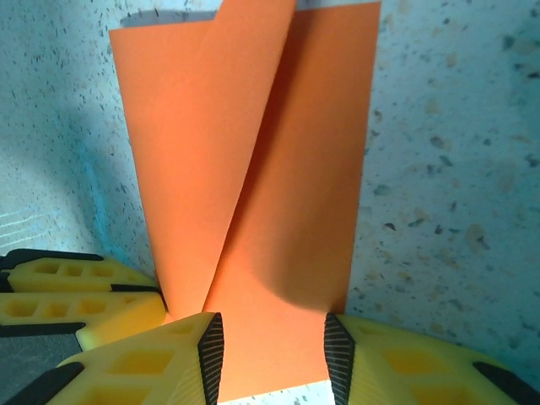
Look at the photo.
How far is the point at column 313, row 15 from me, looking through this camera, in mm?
It's about 69 mm away.
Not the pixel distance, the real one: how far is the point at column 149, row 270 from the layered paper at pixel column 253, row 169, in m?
Around 0.096 m, point to point.
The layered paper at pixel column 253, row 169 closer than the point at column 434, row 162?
no
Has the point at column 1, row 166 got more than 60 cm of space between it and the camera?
no
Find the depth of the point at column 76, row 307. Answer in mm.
Its depth is about 128 mm.
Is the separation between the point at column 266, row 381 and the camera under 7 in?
yes
